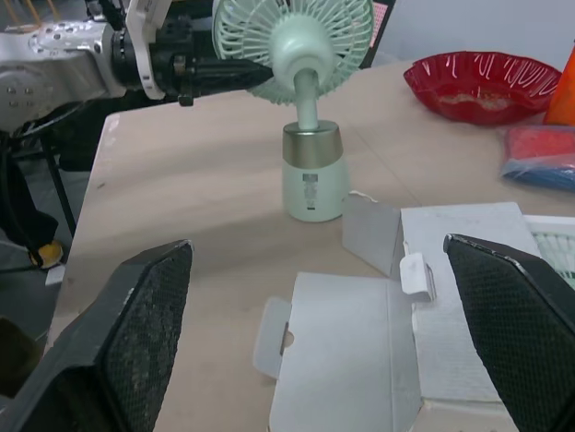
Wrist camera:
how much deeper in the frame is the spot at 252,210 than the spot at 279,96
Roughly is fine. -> 8 cm
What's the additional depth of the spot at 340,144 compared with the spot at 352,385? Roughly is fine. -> 10 cm
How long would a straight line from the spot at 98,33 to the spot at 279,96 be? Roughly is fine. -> 16 cm
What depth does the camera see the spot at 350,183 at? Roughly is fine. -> 44 cm
